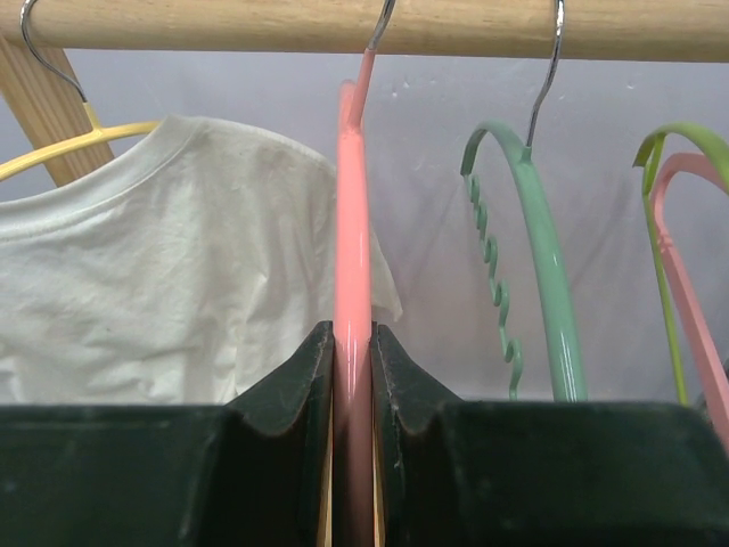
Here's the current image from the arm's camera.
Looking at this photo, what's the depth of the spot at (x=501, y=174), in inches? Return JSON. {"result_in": 18.8}
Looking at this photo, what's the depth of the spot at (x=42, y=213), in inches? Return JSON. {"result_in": 11.1}
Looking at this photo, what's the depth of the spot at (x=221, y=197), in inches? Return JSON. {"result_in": 13.9}
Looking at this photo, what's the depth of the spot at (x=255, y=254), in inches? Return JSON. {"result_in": 15.3}
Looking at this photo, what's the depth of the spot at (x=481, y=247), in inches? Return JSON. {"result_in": 21.2}
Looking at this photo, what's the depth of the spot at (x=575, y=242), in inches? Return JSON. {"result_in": 20.1}
